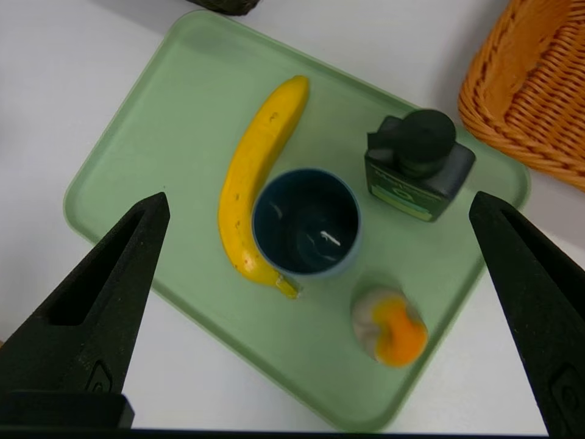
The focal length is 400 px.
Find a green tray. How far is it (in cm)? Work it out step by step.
Position in the image: (217, 67)
Opposite edges: (125, 100), (456, 313)
Size in the image = √((456 - 125)² + (313 - 100)²) = 394 px
Actual size ≈ 38.3 cm
Depth = focal length × actual size / size in the image = 400 × 38.3 / 394 = 38.9 cm
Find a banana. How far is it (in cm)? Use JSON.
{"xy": [273, 124], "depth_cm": 34.4}
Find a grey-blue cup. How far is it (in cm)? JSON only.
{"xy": [306, 218], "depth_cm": 33.8}
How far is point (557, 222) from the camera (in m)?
0.32
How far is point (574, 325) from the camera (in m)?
0.07
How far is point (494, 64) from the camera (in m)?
0.27
